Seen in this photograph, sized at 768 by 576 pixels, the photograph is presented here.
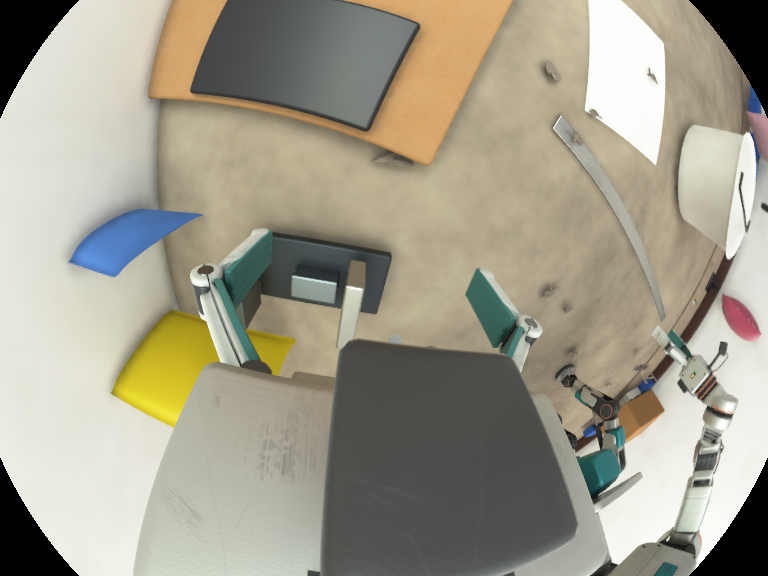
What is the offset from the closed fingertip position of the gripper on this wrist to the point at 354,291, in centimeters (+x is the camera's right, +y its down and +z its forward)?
(-3.9, 2.3, 21.1)

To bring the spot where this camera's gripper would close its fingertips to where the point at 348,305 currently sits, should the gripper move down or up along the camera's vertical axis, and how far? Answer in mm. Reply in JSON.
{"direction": "down", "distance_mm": 45}

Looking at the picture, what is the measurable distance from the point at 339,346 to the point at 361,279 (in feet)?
0.445

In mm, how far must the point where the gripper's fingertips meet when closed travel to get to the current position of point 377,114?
309

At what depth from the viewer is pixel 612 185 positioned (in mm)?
415

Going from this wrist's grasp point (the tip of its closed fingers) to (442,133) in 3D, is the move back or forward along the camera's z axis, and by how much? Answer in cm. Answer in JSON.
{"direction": "forward", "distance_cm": 18.5}

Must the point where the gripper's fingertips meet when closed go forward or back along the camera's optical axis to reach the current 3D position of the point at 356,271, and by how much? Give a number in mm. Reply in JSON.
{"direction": "forward", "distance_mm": 247}

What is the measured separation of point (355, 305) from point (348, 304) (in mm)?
11

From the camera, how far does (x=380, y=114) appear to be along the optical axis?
33.9cm

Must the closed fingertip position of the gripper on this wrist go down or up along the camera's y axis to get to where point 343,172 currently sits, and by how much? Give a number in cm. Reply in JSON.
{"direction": "up", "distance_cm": 19.6}

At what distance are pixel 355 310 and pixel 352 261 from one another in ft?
0.310

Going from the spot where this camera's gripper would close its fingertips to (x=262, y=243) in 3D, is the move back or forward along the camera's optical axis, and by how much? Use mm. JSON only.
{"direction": "back", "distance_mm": 32}

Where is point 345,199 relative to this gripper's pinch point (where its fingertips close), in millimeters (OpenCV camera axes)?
(-68, -152, 288)

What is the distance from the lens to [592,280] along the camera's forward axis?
578mm

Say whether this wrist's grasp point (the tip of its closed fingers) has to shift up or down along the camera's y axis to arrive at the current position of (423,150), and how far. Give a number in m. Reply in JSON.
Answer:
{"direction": "up", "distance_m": 0.210}

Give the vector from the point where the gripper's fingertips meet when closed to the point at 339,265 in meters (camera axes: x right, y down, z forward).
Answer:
(-0.082, -0.027, 0.323)

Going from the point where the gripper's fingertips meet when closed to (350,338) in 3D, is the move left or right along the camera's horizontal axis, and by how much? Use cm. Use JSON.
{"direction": "left", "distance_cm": 5.3}

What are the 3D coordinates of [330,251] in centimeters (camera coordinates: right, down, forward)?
(-10.3, -7.0, 47.8)

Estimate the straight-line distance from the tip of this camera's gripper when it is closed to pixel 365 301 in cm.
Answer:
37.7

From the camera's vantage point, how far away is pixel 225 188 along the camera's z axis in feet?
1.400
